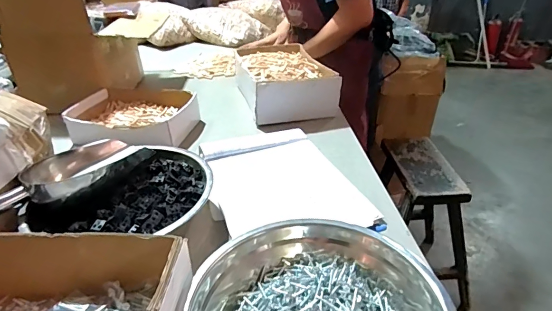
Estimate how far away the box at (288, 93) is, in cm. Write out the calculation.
Endpoints: (236, 81), (341, 81)
Real size: about 26.3 cm
Size in pixels = 341 - 236 = 105 px
Focal length: about 380 px
Depth = focal length * real size / size in pixels = 380 * 26.3 / 105 = 95.2 cm
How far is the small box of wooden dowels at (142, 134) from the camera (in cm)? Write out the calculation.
Endpoints: (61, 115), (200, 117)
Real size: about 30.8 cm
Size in pixels = sqrt((200 - 61)^2 + (117 - 115)^2) = 139 px
Depth = focal length * real size / size in pixels = 380 * 30.8 / 139 = 84.2 cm
